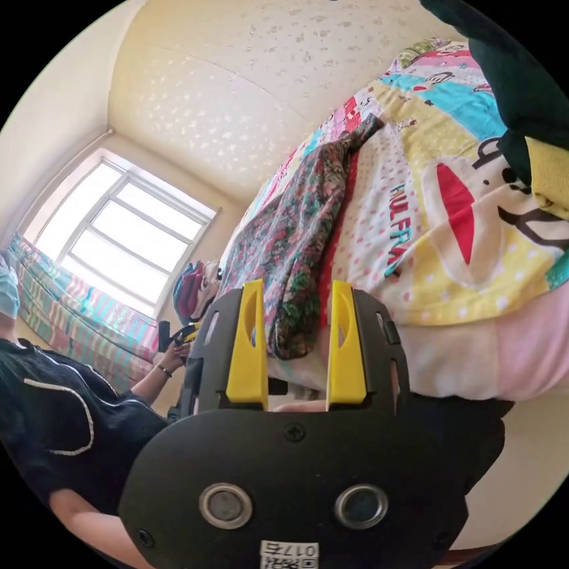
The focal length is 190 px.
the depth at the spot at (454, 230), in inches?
4.1
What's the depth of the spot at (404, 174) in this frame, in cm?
20.2
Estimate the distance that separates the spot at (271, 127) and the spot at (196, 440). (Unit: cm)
193.8
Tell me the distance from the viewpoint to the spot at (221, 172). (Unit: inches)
74.9
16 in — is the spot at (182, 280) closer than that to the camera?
Nope
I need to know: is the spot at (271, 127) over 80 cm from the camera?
Yep
